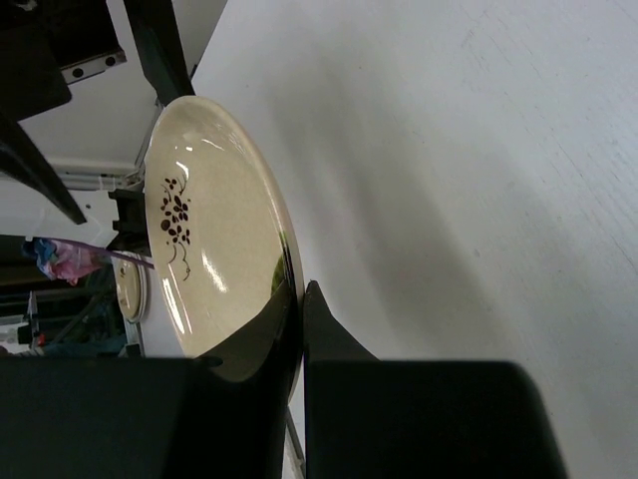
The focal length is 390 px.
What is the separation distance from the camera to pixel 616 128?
228 millimetres

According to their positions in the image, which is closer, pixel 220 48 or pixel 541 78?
pixel 541 78

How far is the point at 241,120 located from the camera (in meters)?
0.56

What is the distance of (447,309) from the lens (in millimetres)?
314

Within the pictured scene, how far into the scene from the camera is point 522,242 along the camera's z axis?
0.27m

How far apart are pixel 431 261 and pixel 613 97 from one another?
0.16m

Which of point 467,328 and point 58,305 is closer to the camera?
point 467,328

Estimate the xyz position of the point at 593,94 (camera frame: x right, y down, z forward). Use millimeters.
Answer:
(168, -92, 236)

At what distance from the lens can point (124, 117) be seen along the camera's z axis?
796 millimetres

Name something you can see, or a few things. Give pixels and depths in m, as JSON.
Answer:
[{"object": "plate", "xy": [204, 259], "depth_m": 0.223}]

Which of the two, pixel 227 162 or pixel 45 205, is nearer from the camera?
pixel 227 162

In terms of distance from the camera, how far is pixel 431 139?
1.058 feet

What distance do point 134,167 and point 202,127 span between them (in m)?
0.84

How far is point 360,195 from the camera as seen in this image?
1.260 feet

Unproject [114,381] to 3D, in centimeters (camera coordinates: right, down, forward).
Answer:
(-1.7, 1.1, 3.2)

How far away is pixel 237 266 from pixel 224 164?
0.05 metres

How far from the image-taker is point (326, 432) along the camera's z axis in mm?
30

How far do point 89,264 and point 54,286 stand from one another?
0.96 metres
